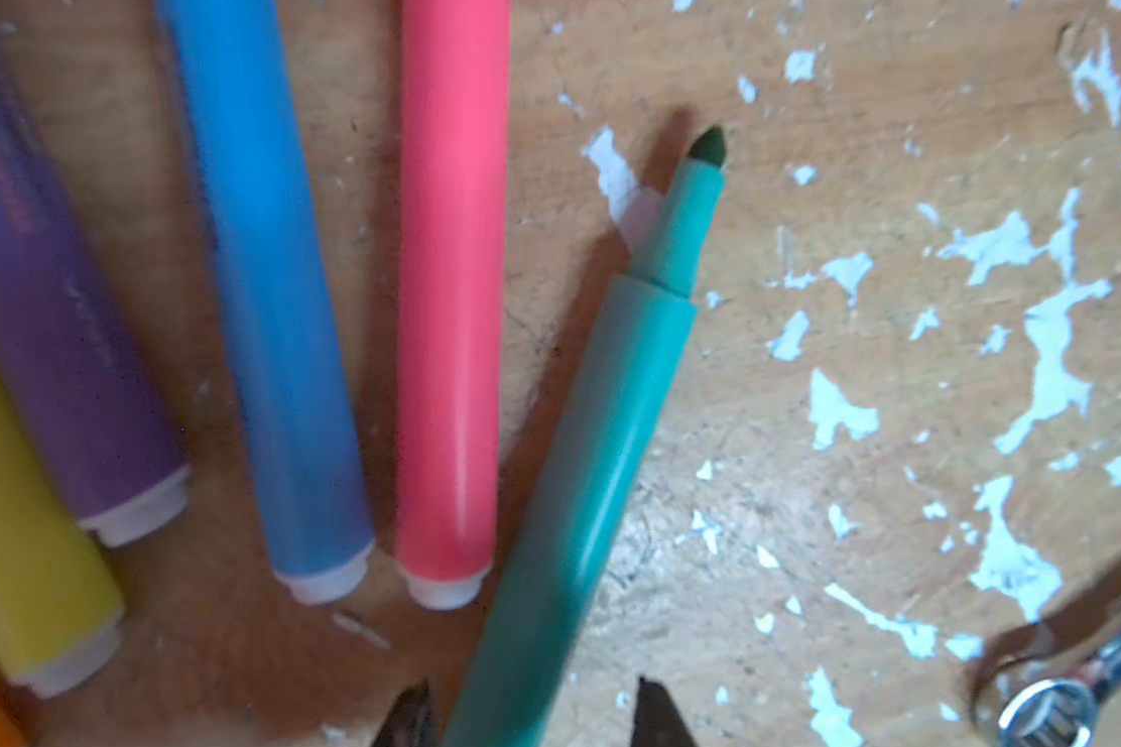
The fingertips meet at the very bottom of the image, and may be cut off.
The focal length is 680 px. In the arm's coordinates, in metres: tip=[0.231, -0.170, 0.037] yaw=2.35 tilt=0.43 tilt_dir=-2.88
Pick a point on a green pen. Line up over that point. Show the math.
Green pen: at (571, 488)
Going straight down, the gripper lands at: (497, 677)
Gap right in the image ≈ 0.010 m
Gap up in the image ≈ 0.028 m
Image right, in the arm's axes = (cos(yaw), sin(yaw)) = (cos(2.35), sin(2.35)) = (-0.703, 0.711)
Image up, in the arm's axes = (-sin(yaw), cos(yaw)) = (-0.711, -0.703)
Move = gap right × image right + gap up × image up = 0.010 × (-0.703, 0.711) + 0.028 × (-0.711, -0.703) = (-0.027, -0.013) m
Target = tip + move = (0.231, -0.170) + (-0.027, -0.013) = (0.204, -0.183) m
Length of the move = √((-0.027)² + (-0.013)²) = 0.030 m
Already lined up (within 0.02 m)? 0.030 ≥ 0.02, so no
